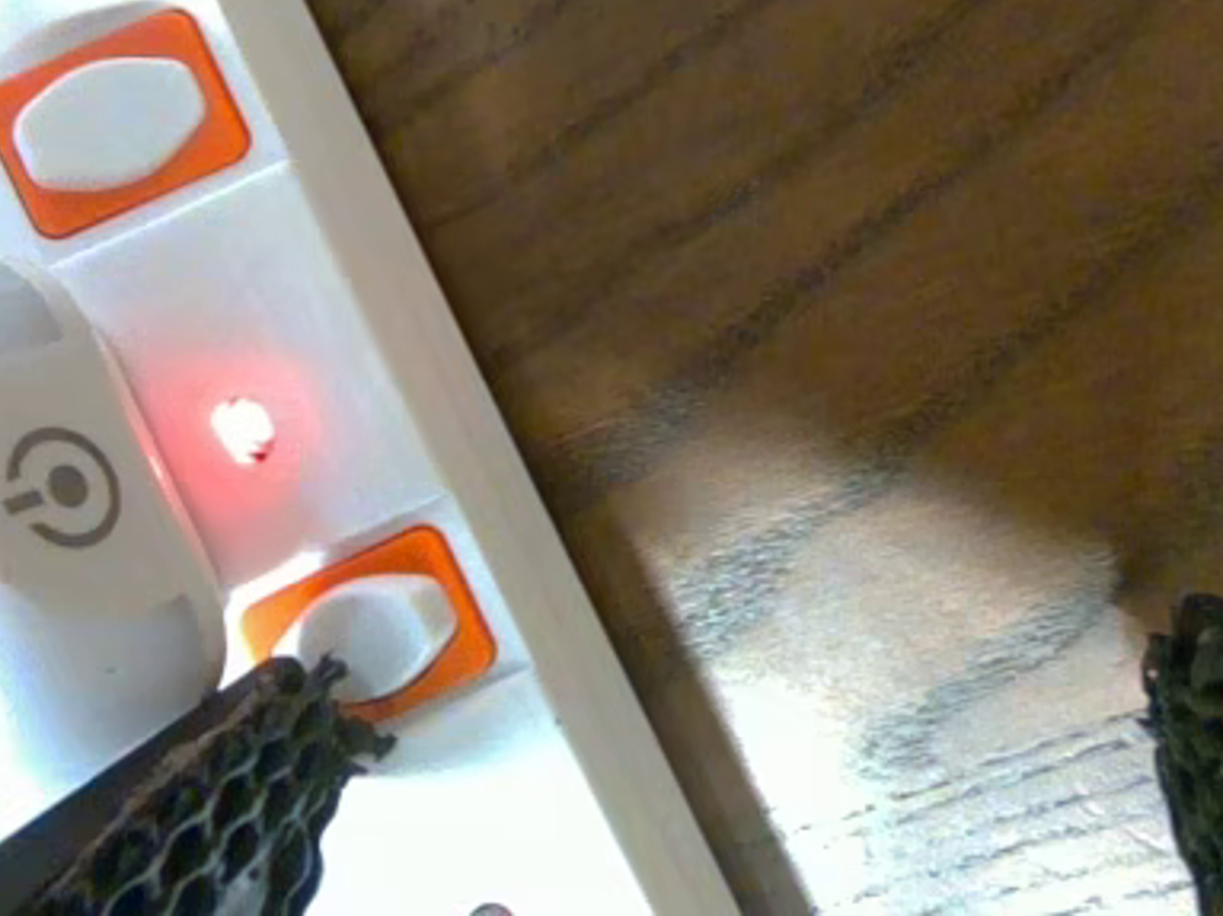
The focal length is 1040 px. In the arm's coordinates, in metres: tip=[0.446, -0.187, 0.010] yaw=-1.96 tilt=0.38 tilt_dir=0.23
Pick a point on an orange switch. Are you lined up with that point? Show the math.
Orange switch: pixel (116, 122)
Spot straight below the gripper: (741, 629)
Error right in the image ~ -0.056 m
Error up in the image ~ 0.054 m
Image right, in the arm's axes = (cos(yaw), sin(yaw)) = (cos(-1.96), sin(-1.96)) = (-0.379, -0.925)
Image up, in the arm's axes = (-sin(yaw), cos(yaw)) = (0.925, -0.379)
Move = error right * image right + error up * image up = -0.056 * (-0.379, -0.925) + 0.054 * (0.925, -0.379) = (0.071, 0.031) m
Target = tip + move = (0.446, -0.187) + (0.071, 0.031) = (0.517, -0.156) m
Distance to move = sqrt(0.071**2 + 0.031**2) = 0.077 m
Lined up (within 0.02 m)? 0.077 >= 0.02, so no
